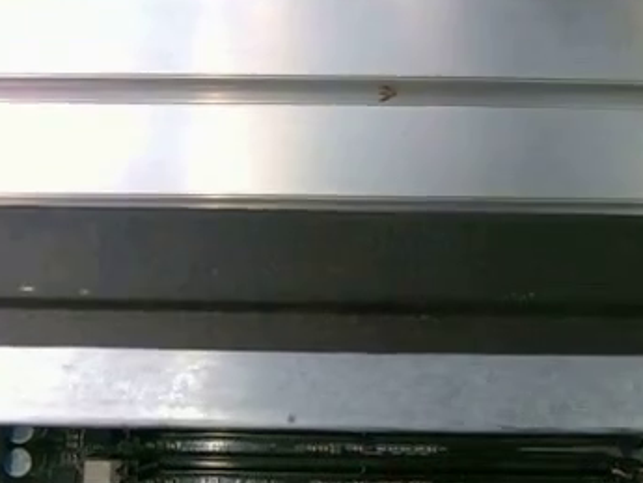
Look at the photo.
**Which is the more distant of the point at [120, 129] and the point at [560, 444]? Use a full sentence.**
Out of the point at [120, 129] and the point at [560, 444], the one further from the camera is the point at [120, 129].

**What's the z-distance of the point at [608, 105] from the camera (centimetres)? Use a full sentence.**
The distance between the lens and the point at [608, 105] is 24.0 centimeters.

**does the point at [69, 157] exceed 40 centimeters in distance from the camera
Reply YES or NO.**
NO.

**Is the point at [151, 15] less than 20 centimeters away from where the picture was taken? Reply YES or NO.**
NO.

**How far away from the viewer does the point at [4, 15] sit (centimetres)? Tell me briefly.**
The point at [4, 15] sits 26.8 centimeters from the camera.

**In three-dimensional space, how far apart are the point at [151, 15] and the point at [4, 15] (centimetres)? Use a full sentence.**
In the real scene, the point at [151, 15] and the point at [4, 15] are separated by 5.0 centimeters, point to point.

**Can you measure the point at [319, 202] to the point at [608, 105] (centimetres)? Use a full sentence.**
In the real scene, the point at [319, 202] and the point at [608, 105] are separated by 10.2 centimeters, point to point.

